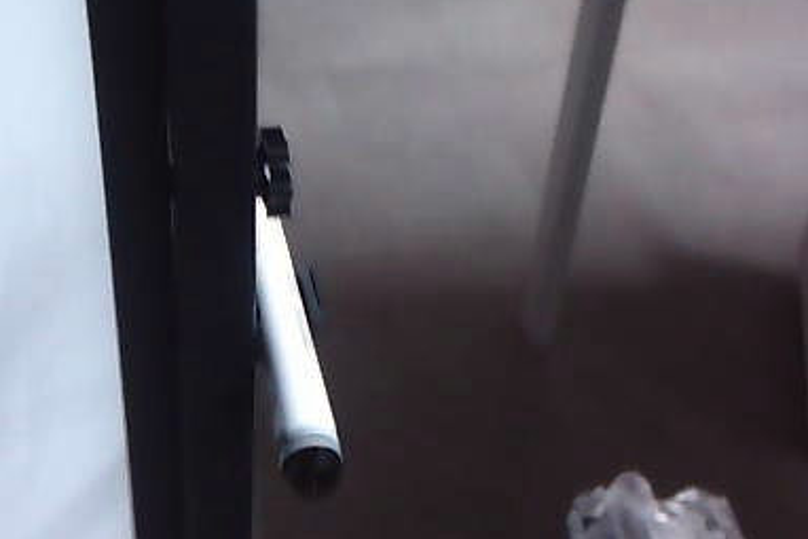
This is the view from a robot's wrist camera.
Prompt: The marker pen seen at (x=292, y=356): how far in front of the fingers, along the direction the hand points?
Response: 0.132 m

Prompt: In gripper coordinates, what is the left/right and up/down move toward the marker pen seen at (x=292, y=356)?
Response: right: 0.010 m; down: 0.107 m

